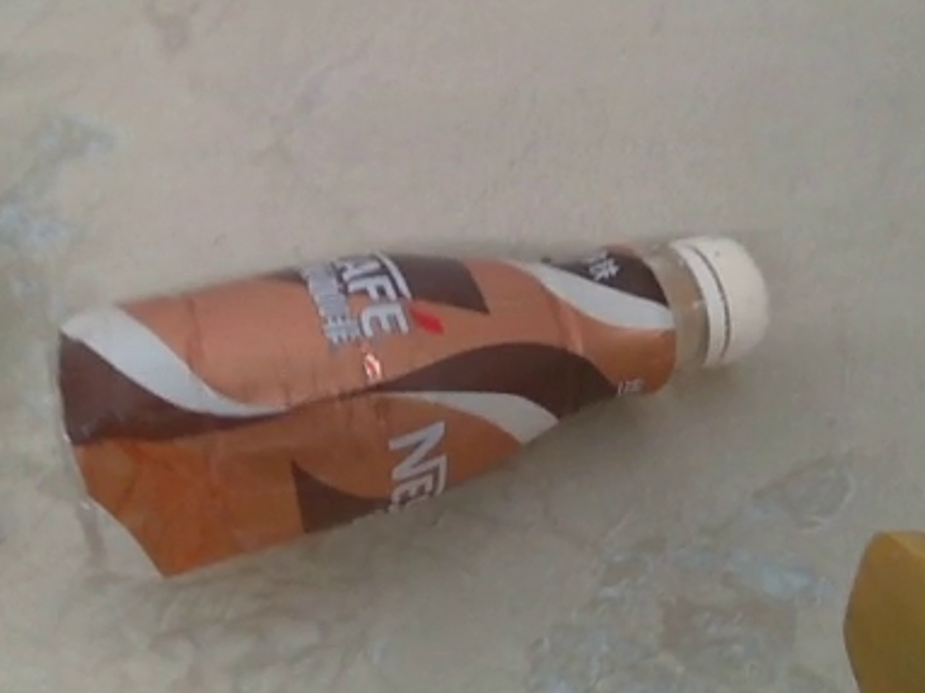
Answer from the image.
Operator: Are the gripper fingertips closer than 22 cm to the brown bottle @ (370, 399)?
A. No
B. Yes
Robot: B.
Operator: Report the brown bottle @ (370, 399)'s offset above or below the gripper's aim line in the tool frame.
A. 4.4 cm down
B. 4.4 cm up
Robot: A.
